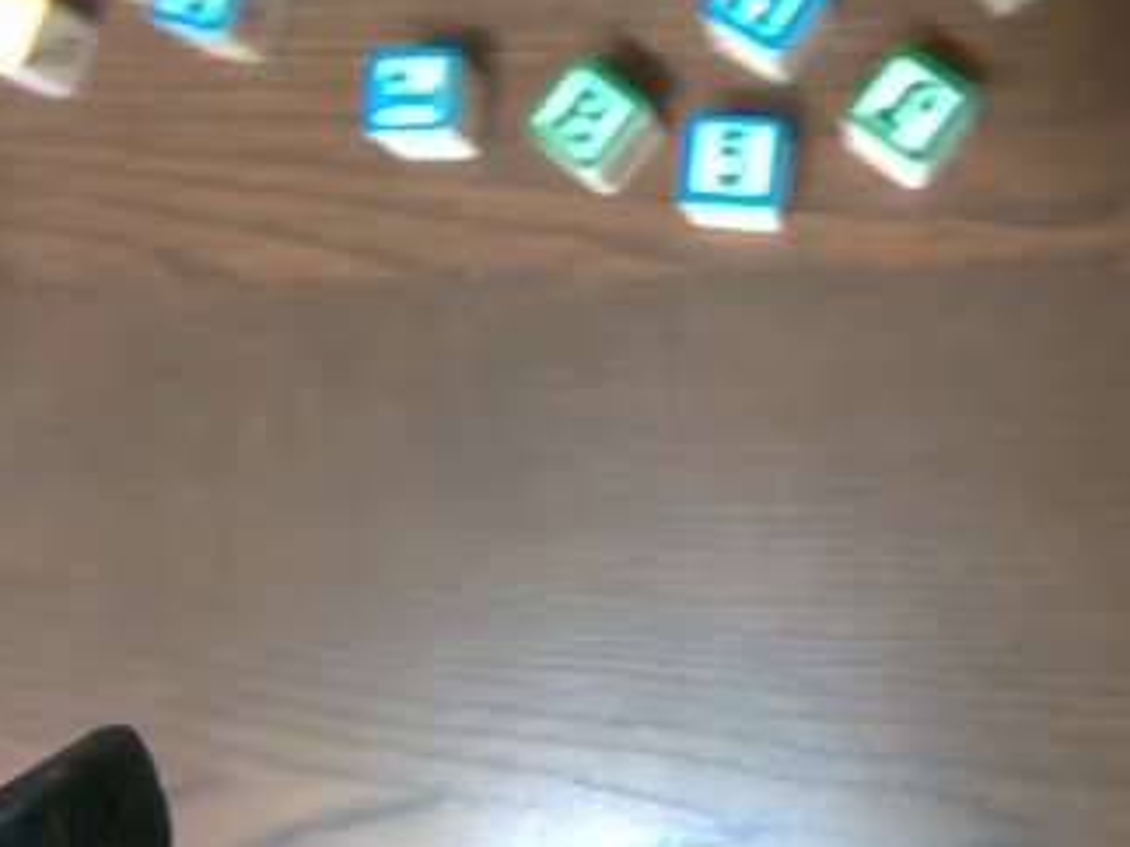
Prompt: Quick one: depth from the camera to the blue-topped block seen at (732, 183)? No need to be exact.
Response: 36 centimetres

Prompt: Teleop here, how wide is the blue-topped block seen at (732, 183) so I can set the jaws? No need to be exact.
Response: 3 centimetres

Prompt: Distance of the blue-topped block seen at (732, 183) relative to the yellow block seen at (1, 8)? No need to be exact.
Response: 28 centimetres

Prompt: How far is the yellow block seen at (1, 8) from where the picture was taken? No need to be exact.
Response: 41 centimetres

